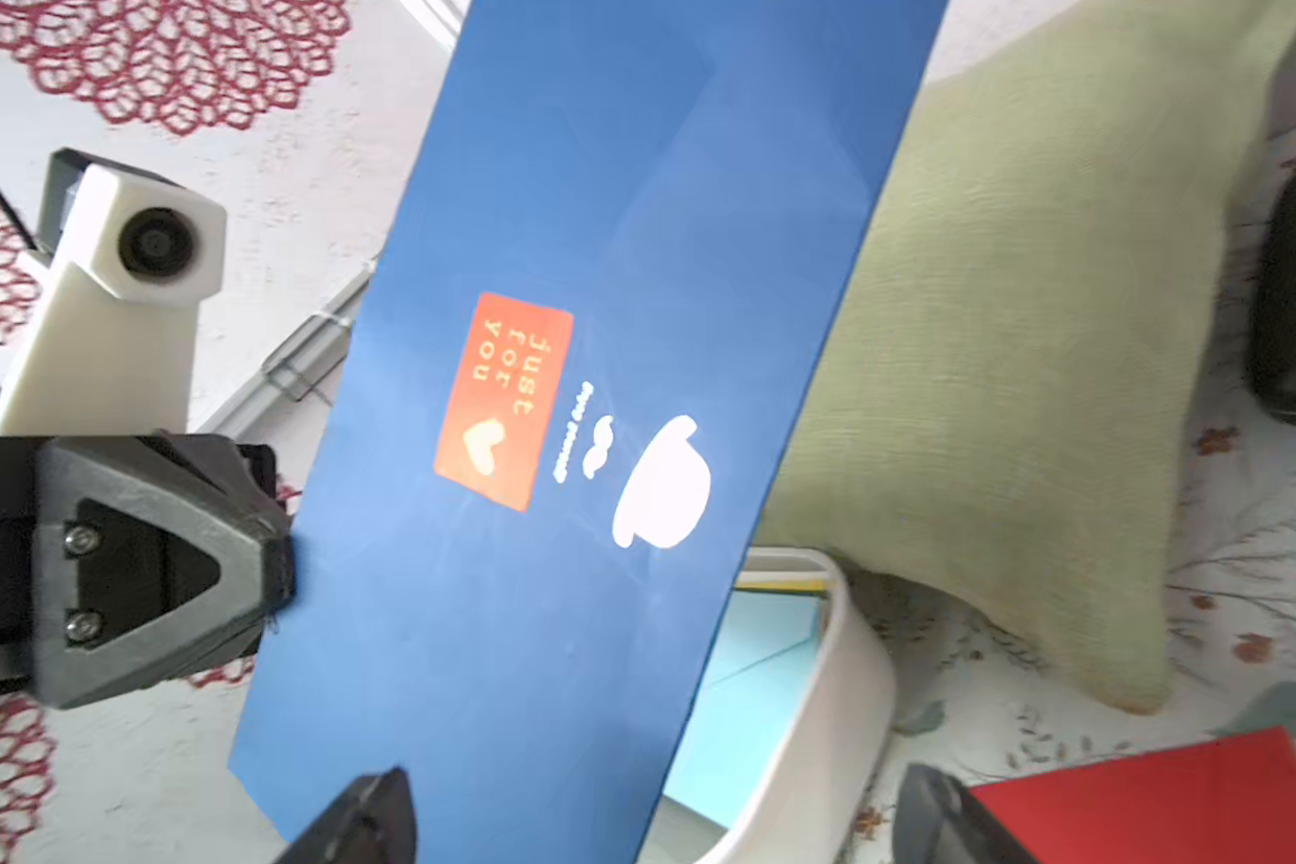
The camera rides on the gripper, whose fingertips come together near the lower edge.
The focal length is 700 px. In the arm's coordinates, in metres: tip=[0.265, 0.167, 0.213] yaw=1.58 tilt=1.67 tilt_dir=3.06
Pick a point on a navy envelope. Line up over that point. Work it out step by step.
Navy envelope: pixel (612, 349)
Where the gripper would land: below the image
Gap right in the image ~ 0.027 m
Gap up in the image ~ 0.054 m
Image right, in the arm's axes = (cos(yaw), sin(yaw)) = (cos(1.58), sin(1.58)) = (-0.009, 1.000)
Image up, in the arm's axes = (-sin(yaw), cos(yaw)) = (-1.000, -0.009)
Move = gap right * image right + gap up * image up = 0.027 * (-0.009, 1.000) + 0.054 * (-1.000, -0.009) = (-0.054, 0.027) m
Target = tip + move = (0.265, 0.167) + (-0.054, 0.027) = (0.211, 0.194) m
Length of the move = sqrt((-0.054)**2 + 0.027**2) = 0.060 m
Lined up before the move (within 0.02 m)? 0.060 >= 0.02, so no
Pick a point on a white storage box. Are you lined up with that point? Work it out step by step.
White storage box: pixel (829, 728)
Where the gripper would land: below the image
Gap right in the image ~ -0.038 m
Gap up in the image ~ 0.168 m
Image right, in the arm's axes = (cos(yaw), sin(yaw)) = (cos(1.58), sin(1.58)) = (-0.009, 1.000)
Image up, in the arm's axes = (-sin(yaw), cos(yaw)) = (-1.000, -0.009)
Move = gap right * image right + gap up * image up = -0.038 * (-0.009, 1.000) + 0.168 * (-1.000, -0.009) = (-0.168, -0.040) m
Target = tip + move = (0.265, 0.167) + (-0.168, -0.040) = (0.097, 0.127) m
Length of the move = sqrt((-0.168)**2 + (-0.040)**2) = 0.173 m
Lined up (within 0.02 m)? 0.173 >= 0.02, so no
